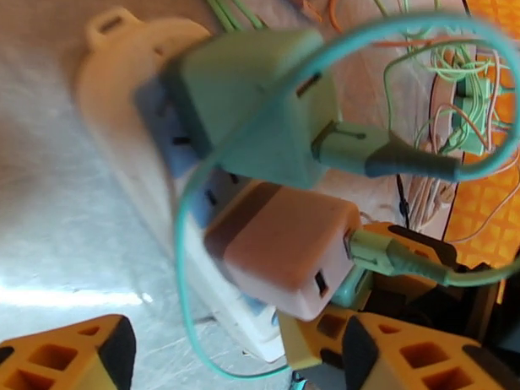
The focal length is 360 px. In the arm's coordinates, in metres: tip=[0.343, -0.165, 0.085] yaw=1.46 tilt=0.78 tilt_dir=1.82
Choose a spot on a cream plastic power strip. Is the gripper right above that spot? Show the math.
Cream plastic power strip: at (129, 114)
Where the gripper would land: (120, 235)
Error right in the picture ≈ -0.005 m (measured parallel to the ground, though from here the point appears right of the landing spot)
Error up in the picture ≈ 0.054 m
Picture right, in the arm's axes = (cos(yaw), sin(yaw)) = (cos(1.46), sin(1.46)) = (0.111, 0.994)
Picture up, in the arm's axes = (-sin(yaw), cos(yaw)) = (-0.994, 0.111)
Move = error right × picture right + error up × picture up = -0.005 × (0.111, 0.994) + 0.054 × (-0.994, 0.111) = (-0.054, 0.001) m
New position = tip + move = (0.343, -0.165) + (-0.054, 0.001) = (0.289, -0.164) m
Distance to move = √((-0.054)² + 0.001²) = 0.054 m
Lined up (within 0.02 m)? 0.054 ≥ 0.02, so no
